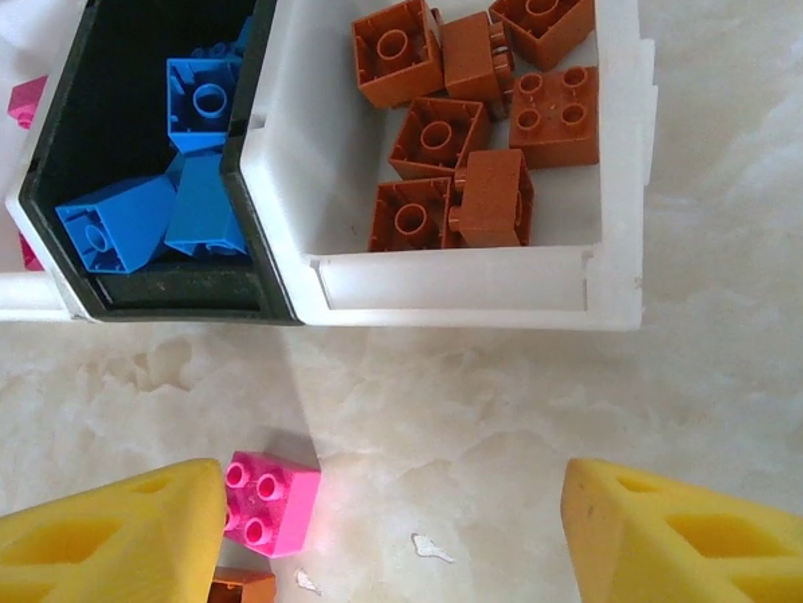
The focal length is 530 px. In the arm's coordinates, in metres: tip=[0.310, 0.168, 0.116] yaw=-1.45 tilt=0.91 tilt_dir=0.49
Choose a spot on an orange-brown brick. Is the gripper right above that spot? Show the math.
Orange-brown brick: at (398, 53)
Going straight down, the gripper lands at: (521, 489)
Error right in the picture ≈ -0.026 m
Error up in the picture ≈ 0.169 m
Picture right, in the arm's axes = (cos(yaw), sin(yaw)) = (cos(-1.45), sin(-1.45)) = (0.121, -0.993)
Picture up, in the arm's axes = (-sin(yaw), cos(yaw)) = (0.993, 0.121)
Move = error right · picture right + error up · picture up = -0.026 · (0.121, -0.993) + 0.169 · (0.993, 0.121) = (0.165, 0.046) m
Goal = tip + move = (0.310, 0.168) + (0.165, 0.046) = (0.475, 0.214) m
Length of the move = √(0.165² + 0.046²) = 0.171 m
Lined up (within 0.02 m)? 0.171 ≥ 0.02, so no
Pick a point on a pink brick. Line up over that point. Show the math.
Pink brick: at (273, 489)
Going straight down, the gripper lands at: (521, 489)
Error right in the picture ≈ -0.088 m
Error up in the picture ≈ 0.000 m
Picture right, in the arm's axes = (cos(yaw), sin(yaw)) = (cos(-1.45), sin(-1.45)) = (0.121, -0.993)
Picture up, in the arm's axes = (-sin(yaw), cos(yaw)) = (0.993, 0.121)
Move = error right · picture right + error up · picture up = -0.088 · (0.121, -0.993) + 0.000 · (0.993, 0.121) = (-0.011, 0.087) m
Goal = tip + move = (0.310, 0.168) + (-0.011, 0.087) = (0.299, 0.255) m
Length of the move = √((-0.011)² + 0.087²) = 0.088 m
Lined up before moving (within 0.02 m)? 0.088 ≥ 0.02, so no
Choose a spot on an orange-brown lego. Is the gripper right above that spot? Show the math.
Orange-brown lego: at (553, 109)
Going straight down, the gripper lands at: (521, 489)
Error right in the picture ≈ 0.030 m
Error up in the picture ≈ 0.131 m
Picture right, in the arm's axes = (cos(yaw), sin(yaw)) = (cos(-1.45), sin(-1.45)) = (0.121, -0.993)
Picture up, in the arm's axes = (-sin(yaw), cos(yaw)) = (0.993, 0.121)
Move = error right · picture right + error up · picture up = 0.030 · (0.121, -0.993) + 0.131 · (0.993, 0.121) = (0.134, -0.014) m
Goal = tip + move = (0.310, 0.168) + (0.134, -0.014) = (0.444, 0.154) m
Length of the move = √(0.134² + (-0.014)²) = 0.135 m
Lined up (within 0.02 m)? 0.135 ≥ 0.02, so no
